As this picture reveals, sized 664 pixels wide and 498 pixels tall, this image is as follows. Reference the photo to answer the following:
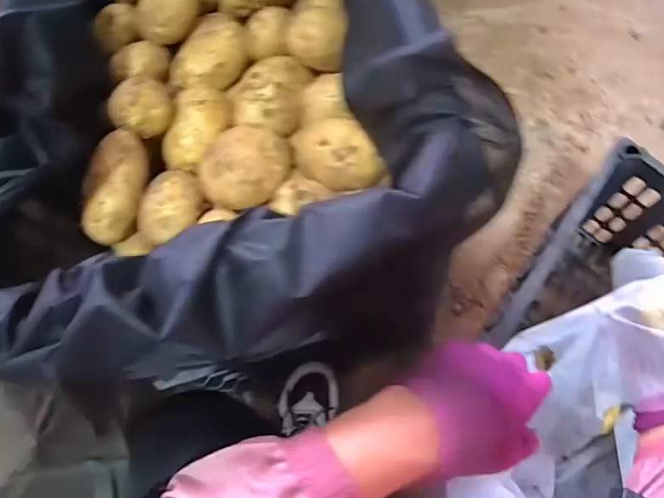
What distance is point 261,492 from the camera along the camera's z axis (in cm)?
24.5

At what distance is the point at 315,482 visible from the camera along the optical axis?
0.248 meters

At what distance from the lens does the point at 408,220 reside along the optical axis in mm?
258

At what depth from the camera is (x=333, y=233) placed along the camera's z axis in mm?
265

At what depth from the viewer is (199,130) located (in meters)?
0.502

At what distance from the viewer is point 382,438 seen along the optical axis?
259 mm

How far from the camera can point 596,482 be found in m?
0.665

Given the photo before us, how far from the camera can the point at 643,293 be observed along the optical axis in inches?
18.20

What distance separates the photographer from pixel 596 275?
0.773m
